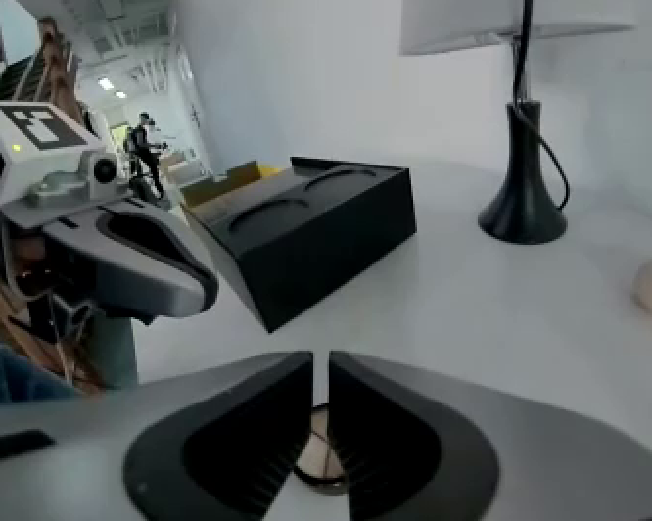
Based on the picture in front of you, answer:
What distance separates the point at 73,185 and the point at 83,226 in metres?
0.034

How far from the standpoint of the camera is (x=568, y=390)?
0.498ft

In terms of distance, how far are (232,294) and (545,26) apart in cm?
35.9

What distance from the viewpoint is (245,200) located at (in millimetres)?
367

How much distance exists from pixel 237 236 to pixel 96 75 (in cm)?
521.2

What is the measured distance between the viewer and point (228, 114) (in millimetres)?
1765

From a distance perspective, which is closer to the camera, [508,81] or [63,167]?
[63,167]

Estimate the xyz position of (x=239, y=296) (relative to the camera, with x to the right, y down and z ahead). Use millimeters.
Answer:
(-89, 39, 303)

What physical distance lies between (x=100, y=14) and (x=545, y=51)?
14.074 ft

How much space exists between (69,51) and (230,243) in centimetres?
429.8

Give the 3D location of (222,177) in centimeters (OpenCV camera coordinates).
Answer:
(-23.8, -18.6, 63.2)

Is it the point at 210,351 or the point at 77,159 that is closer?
the point at 77,159

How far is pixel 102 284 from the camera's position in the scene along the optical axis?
0.142 m

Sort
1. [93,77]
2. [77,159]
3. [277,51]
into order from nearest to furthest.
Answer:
[77,159], [277,51], [93,77]

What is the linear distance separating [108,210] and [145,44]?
497.7 cm

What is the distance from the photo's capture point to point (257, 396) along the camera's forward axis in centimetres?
8.0

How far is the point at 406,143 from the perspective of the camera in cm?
58.0

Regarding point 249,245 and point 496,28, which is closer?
point 496,28

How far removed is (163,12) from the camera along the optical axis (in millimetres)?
2657

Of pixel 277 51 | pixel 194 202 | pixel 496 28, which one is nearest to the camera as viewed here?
pixel 496 28

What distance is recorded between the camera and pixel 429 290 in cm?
25.9

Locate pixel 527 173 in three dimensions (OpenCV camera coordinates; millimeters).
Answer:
(207, -82, 259)

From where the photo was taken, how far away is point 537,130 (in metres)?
0.235
